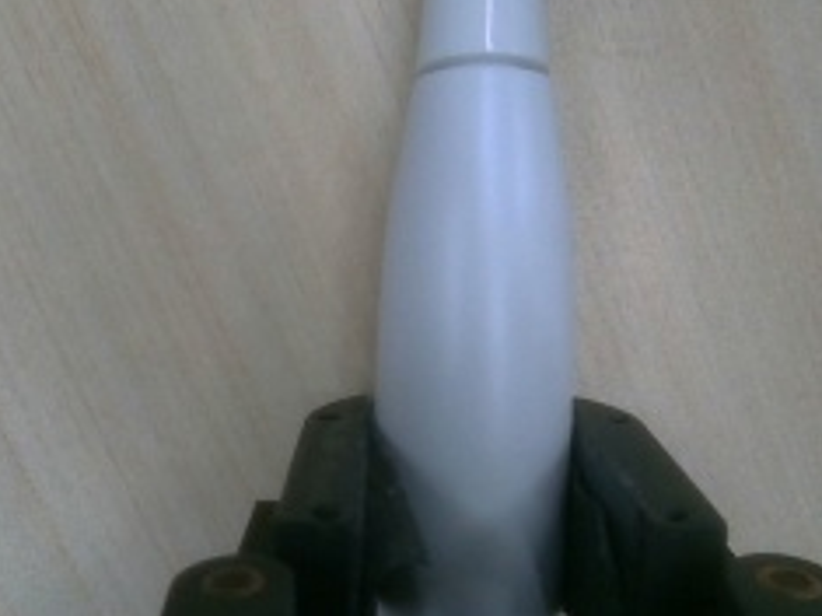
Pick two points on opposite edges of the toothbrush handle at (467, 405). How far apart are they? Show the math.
Real size ≈ 2.2 cm
Edges: (375, 405), (571, 407)
Size in the image = √((571 − 375)² + (407 − 405)²) = 196 px
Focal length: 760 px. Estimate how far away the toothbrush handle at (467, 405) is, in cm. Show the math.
Depth = focal length × real size ÷ size in the image = 760 × 2.2 ÷ 196 = 8.5 cm
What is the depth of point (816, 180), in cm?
10.8
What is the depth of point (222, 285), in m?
0.108
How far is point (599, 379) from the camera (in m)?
0.112
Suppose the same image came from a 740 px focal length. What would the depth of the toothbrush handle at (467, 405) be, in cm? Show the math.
Depth = focal length × real size ÷ size in the image = 740 × 2.2 ÷ 196 = 8.3 cm
